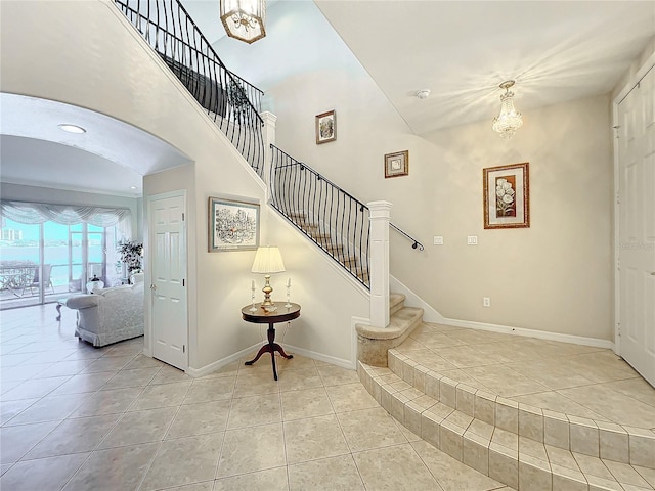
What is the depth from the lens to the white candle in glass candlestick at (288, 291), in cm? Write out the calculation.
Edges: (288, 278), (288, 308)
Actual size parallel to the image plane ≈ 39.7 cm
Size in pixels = 308 - 278 = 30 px
Focal length ≈ 270 px
Distance = focal length × actual size / size in pixels = 270 × 39.7 / 30 = 357.3 cm
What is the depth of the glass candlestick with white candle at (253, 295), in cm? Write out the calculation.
Edges: (254, 280), (253, 311)
Actual size parallel to the image plane ≈ 36.7 cm
Size in pixels = √((254 - 253)² + (311 - 280)²) = 31 px
Distance = focal length × actual size / size in pixels = 270 × 36.7 / 31 = 319.6 cm
